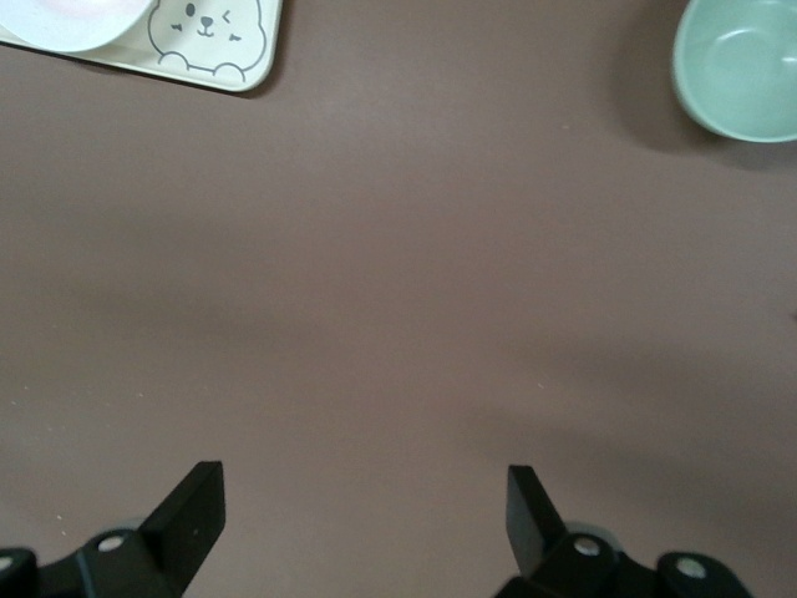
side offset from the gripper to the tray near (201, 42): left 16.4 centimeters
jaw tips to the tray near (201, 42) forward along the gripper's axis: 29.3 centimeters
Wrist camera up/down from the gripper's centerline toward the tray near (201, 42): up
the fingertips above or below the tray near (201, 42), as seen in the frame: below
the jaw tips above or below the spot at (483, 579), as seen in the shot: above
